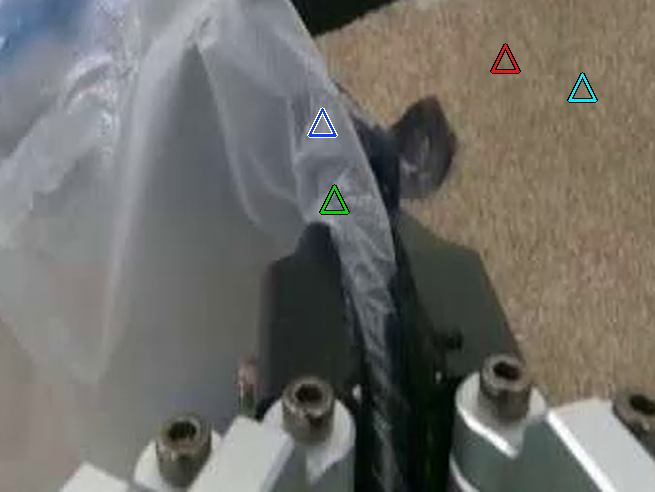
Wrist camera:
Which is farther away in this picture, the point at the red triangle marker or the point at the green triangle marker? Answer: point at the red triangle marker
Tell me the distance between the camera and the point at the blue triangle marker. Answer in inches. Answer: 4.8
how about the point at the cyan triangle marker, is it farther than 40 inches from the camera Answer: No.
